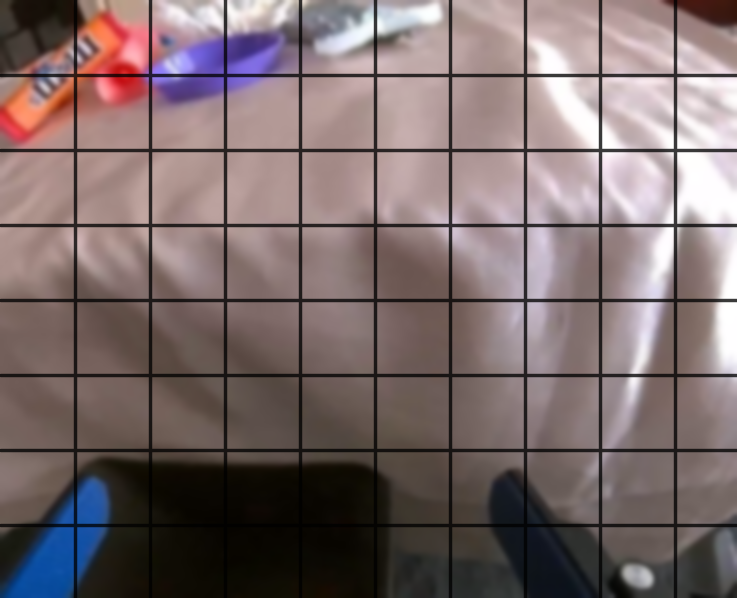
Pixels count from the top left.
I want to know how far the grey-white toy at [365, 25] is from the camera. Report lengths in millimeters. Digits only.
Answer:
199
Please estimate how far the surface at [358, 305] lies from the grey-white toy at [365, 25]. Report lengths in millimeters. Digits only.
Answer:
146
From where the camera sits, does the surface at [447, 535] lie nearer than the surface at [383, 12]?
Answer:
No
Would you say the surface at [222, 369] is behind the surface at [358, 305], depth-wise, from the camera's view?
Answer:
Yes
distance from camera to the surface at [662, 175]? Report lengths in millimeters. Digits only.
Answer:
125
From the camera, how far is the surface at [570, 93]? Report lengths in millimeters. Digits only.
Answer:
167
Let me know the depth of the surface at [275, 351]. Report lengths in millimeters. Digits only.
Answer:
148
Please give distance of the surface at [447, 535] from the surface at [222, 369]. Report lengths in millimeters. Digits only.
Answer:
190
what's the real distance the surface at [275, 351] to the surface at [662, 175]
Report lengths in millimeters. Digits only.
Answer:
137
